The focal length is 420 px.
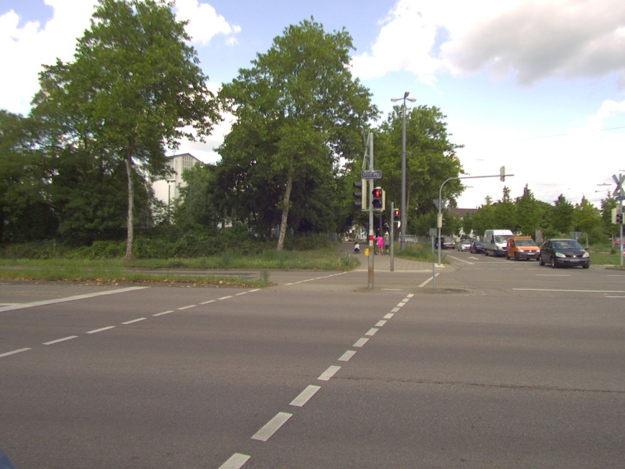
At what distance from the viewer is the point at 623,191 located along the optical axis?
24.1 m

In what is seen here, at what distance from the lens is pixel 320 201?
135 feet

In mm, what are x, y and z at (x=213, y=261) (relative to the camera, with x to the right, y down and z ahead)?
(-5538, 1435, 23391)

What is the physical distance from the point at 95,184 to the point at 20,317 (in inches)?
888

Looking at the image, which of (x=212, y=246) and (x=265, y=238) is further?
(x=265, y=238)

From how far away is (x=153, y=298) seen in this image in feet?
32.6

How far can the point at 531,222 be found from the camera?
40.7m

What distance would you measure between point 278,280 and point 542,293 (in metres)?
8.37

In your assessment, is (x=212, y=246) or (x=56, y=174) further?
(x=56, y=174)

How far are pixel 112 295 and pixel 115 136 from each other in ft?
37.9

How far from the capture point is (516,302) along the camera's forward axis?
9.49 m

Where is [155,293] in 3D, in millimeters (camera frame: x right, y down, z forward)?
(-4046, 1485, 10752)

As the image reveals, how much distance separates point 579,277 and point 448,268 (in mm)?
7060

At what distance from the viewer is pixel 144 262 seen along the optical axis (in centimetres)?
2274

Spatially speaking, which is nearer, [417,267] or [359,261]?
[417,267]

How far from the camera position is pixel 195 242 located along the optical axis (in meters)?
28.0

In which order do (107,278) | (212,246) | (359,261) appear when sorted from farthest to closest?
(212,246), (359,261), (107,278)

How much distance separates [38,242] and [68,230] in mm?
4381

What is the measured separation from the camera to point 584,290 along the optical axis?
11.8 meters

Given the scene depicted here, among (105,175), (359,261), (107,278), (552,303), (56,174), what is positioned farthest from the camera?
(56,174)

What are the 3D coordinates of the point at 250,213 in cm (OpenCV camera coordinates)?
(-486, -158, 3251)

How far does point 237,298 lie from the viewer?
9.95m

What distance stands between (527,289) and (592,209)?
4478 centimetres
